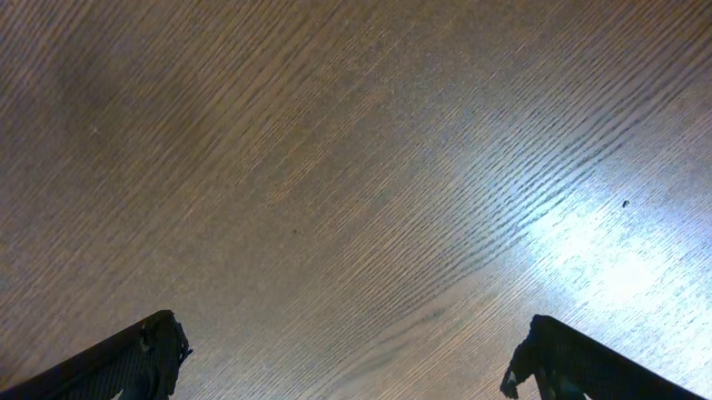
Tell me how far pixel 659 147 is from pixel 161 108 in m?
0.304

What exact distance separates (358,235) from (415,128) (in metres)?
0.074

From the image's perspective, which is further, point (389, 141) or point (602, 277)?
point (602, 277)

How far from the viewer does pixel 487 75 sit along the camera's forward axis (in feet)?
0.687

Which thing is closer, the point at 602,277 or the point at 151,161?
the point at 151,161

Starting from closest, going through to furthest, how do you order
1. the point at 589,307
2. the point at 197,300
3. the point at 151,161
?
the point at 151,161, the point at 197,300, the point at 589,307

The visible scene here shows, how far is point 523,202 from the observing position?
0.231 meters

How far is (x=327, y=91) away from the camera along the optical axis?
20.6cm

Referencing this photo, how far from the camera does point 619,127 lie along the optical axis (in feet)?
0.731

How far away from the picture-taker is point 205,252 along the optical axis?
0.225 meters

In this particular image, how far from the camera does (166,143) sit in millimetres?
207

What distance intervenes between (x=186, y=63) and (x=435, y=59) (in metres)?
0.139

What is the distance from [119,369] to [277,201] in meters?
0.153

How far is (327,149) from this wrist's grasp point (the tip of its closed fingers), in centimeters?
13.6

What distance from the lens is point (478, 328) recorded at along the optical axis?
252 mm

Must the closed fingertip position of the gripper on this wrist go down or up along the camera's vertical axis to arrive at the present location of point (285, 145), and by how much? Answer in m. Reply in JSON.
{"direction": "up", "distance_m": 0.066}

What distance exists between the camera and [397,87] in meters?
0.208

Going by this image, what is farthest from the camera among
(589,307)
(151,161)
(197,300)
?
(589,307)

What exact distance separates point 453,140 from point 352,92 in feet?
0.220

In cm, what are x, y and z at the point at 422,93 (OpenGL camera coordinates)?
(4.0, 6.1, -21.0)

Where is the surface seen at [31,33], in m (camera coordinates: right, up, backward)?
(-0.169, 0.087, -0.188)

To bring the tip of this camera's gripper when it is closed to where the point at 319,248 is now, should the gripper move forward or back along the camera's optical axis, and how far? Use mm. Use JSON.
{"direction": "forward", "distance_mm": 134}

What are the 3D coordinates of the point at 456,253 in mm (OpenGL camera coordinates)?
(68, -36, -237)

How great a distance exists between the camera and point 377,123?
0.212 metres

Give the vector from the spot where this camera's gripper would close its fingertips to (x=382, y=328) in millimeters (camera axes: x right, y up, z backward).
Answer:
(20, -54, -152)

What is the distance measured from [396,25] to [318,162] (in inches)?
3.49

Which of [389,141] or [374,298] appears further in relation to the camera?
[374,298]
